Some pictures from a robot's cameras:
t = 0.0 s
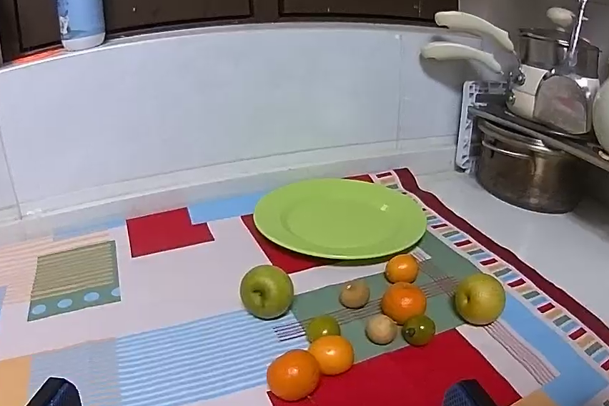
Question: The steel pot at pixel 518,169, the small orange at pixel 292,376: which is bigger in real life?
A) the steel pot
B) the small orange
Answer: A

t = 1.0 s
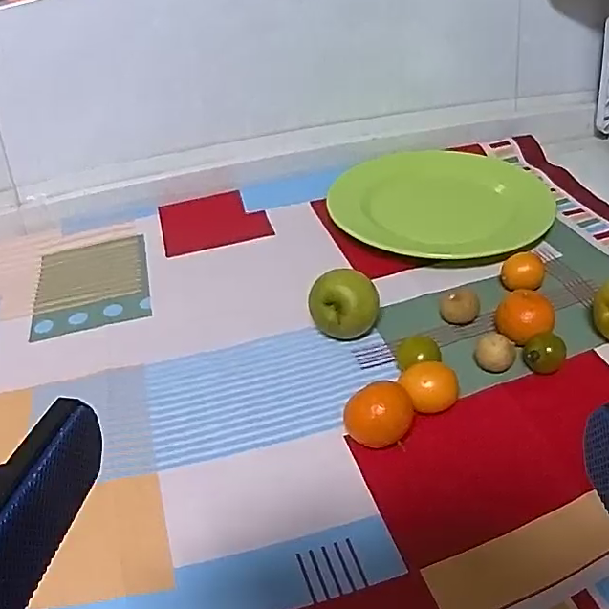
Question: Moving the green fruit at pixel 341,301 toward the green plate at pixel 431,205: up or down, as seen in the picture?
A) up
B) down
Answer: A

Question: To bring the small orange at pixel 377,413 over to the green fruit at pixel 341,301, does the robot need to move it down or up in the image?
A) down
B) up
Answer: B

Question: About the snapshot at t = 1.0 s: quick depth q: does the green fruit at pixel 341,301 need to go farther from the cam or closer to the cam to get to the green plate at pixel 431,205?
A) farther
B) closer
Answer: A

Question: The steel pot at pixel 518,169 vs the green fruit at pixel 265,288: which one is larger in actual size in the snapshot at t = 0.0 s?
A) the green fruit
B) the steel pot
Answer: B

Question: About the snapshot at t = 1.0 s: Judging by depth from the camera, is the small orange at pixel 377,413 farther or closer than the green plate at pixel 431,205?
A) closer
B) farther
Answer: A

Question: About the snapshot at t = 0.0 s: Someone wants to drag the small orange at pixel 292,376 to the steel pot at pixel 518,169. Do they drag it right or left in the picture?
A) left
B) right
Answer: B

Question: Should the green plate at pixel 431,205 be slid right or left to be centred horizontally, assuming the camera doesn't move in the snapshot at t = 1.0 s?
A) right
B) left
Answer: B

